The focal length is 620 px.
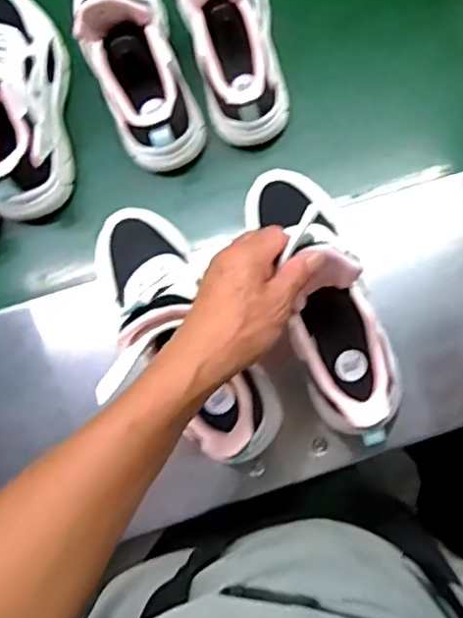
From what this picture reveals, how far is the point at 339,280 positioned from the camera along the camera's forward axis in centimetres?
51.1

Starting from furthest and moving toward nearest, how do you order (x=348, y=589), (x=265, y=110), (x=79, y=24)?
(x=265, y=110) → (x=79, y=24) → (x=348, y=589)

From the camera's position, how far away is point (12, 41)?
2.053ft

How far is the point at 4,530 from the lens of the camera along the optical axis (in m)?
0.365

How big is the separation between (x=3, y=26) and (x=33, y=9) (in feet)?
0.162

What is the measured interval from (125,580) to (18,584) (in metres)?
0.248

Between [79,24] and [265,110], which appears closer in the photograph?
[79,24]

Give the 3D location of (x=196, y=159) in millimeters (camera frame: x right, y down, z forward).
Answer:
(-36, -164, 668)

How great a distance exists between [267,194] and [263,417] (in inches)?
7.90

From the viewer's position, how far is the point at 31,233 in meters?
0.698

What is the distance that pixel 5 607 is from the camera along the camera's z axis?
35.7 centimetres

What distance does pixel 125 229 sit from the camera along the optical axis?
23.26 inches

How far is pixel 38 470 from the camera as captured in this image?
1.249 feet

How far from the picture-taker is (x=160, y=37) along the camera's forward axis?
583 millimetres

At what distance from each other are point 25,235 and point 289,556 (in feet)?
1.407

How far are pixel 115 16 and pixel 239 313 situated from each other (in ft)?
1.065

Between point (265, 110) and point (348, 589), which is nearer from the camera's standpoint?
point (348, 589)

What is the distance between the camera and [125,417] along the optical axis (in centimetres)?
39.8

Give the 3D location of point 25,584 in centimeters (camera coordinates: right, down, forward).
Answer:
(-10.0, 13.5, 36.4)

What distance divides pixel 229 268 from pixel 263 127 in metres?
0.256

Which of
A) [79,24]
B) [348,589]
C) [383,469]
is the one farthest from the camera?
[383,469]

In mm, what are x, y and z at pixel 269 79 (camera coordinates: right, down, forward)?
(37, -230, 592)
